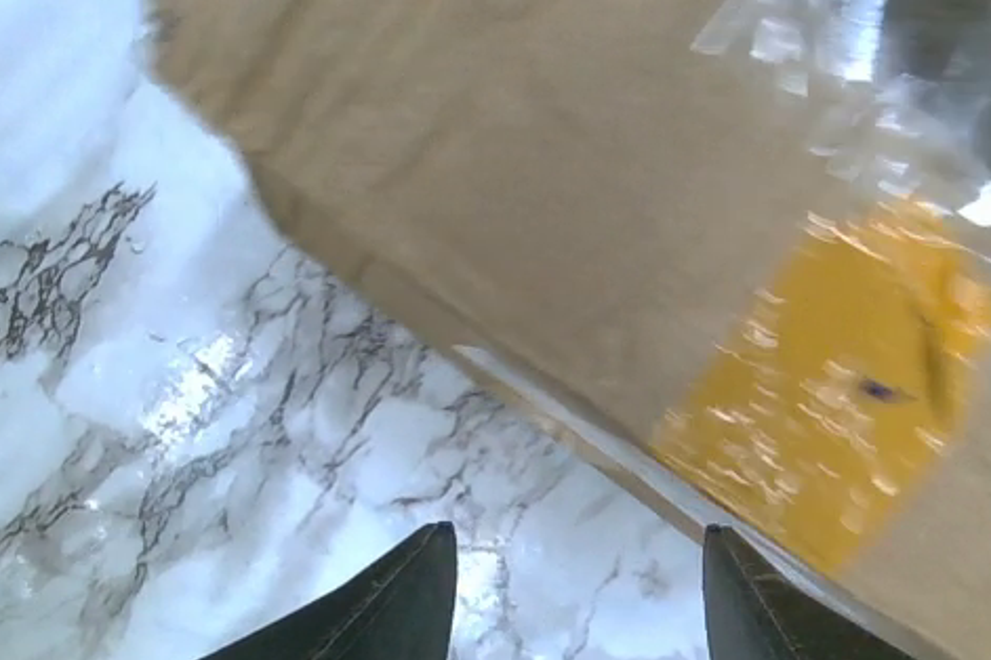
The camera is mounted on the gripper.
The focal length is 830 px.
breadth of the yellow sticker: 64 mm
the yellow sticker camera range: 153 mm
